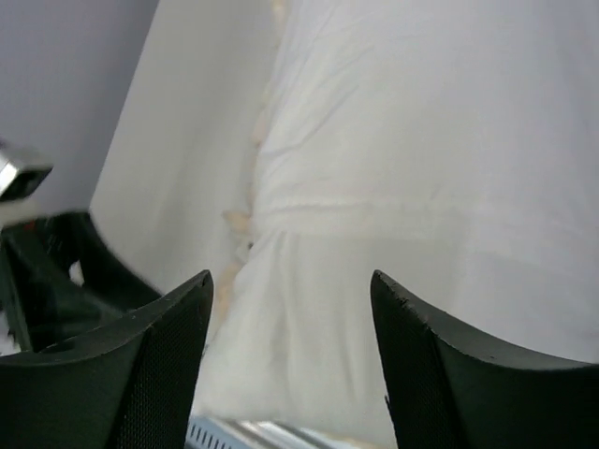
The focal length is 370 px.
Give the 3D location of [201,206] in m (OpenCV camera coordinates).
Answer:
(-0.157, -0.034, 0.591)

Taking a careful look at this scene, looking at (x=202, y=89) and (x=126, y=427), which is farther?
(x=202, y=89)

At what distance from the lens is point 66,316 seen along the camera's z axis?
0.286 m

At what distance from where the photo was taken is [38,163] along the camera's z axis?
292mm

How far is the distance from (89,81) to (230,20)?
333 mm

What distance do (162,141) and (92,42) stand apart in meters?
0.289

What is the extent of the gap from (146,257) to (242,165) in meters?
0.235

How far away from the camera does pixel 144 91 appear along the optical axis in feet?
2.399

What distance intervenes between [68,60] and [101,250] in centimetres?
58.3

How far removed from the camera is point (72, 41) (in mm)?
710

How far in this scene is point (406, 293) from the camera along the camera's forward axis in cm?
12.0

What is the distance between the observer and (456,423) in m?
0.071

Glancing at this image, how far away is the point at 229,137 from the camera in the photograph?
59.6 centimetres

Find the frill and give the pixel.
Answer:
(245,222)

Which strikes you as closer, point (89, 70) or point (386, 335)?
point (386, 335)

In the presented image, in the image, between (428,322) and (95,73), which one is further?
(95,73)

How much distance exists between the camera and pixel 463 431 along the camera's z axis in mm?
69

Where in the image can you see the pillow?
[328, 313]

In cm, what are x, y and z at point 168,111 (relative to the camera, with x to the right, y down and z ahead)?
(-24.4, -21.6, 68.1)
